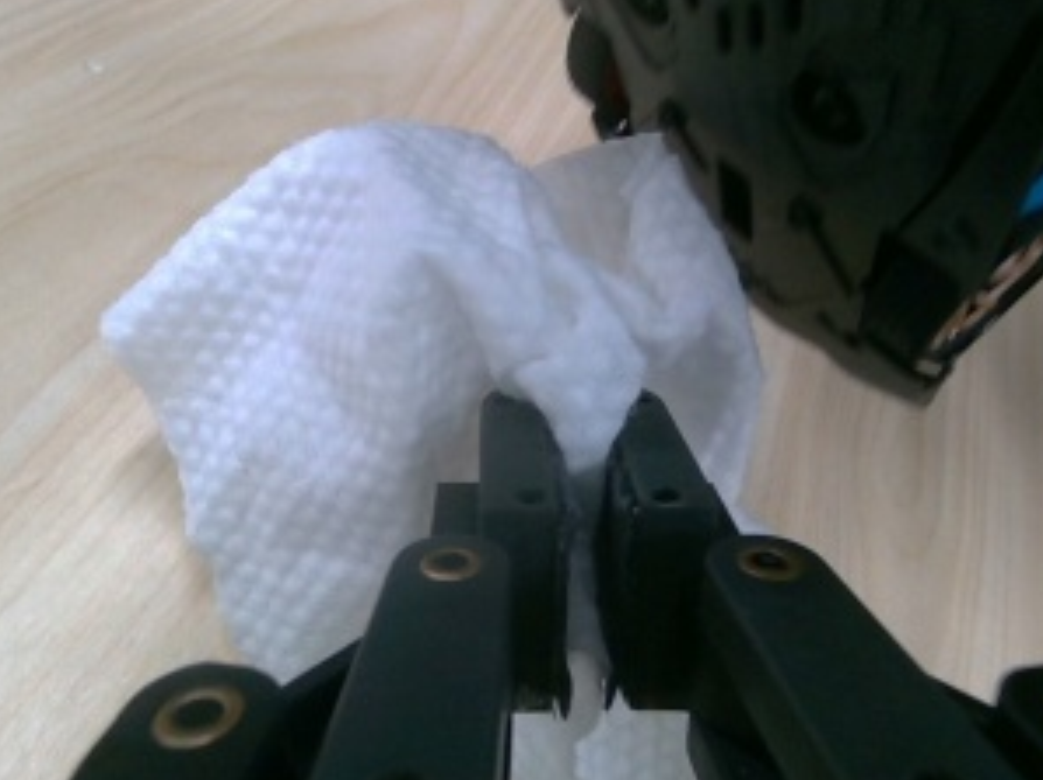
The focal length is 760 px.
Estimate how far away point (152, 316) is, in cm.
9.8
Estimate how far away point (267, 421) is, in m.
0.099
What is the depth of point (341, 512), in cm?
10.0
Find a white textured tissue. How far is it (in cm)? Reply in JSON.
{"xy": [414, 274], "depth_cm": 9.0}
